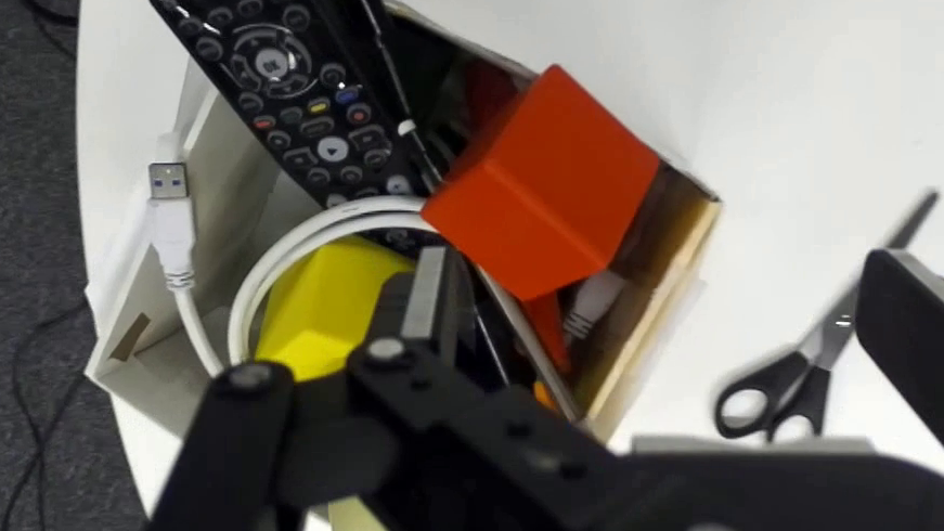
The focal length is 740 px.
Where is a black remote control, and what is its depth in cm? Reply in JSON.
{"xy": [246, 3], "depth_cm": 22.4}
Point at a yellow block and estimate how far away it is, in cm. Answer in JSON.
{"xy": [324, 296], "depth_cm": 27.1}
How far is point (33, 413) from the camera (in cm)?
127.1
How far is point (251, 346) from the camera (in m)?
0.306
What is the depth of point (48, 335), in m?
1.246
